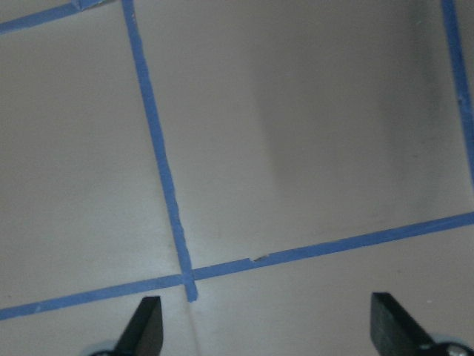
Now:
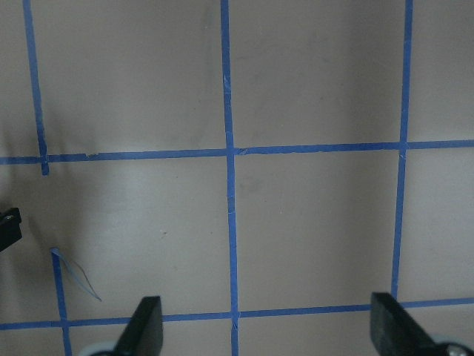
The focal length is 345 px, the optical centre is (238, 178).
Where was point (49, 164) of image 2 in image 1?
[198, 283]
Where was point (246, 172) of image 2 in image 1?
out of view
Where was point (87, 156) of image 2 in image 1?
[253, 261]
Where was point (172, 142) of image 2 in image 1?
[384, 216]
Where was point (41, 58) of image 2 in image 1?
[167, 127]
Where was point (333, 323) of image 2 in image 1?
out of view
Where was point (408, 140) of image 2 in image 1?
out of view
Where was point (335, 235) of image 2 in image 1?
out of view
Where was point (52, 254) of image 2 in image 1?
out of view
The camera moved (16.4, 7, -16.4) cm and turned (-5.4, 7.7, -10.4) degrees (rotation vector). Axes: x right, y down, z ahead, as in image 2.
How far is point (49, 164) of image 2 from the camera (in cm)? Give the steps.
In image 1: (198, 283)
Lens distortion: small
With the camera's turn undone = (198, 283) rotated by (5.4, -7.7, 10.4) degrees = (136, 238)
Parallax in x = 136 - 49 = 87 px
Pixels from centre = 136 - 238 = -102 px
Depth = (focal length × move right - pixels from centre × move ahead) / parallax = (345 × 16.4 - (-102) × (-16.4)) / 87 = (5658 - 1672.8) / 87 = 3985.2 / 87 = 45.8 cm
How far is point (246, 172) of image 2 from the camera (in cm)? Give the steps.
In image 1: out of view, so can't triangulate
Depth by eye ≈ 47.1 cm
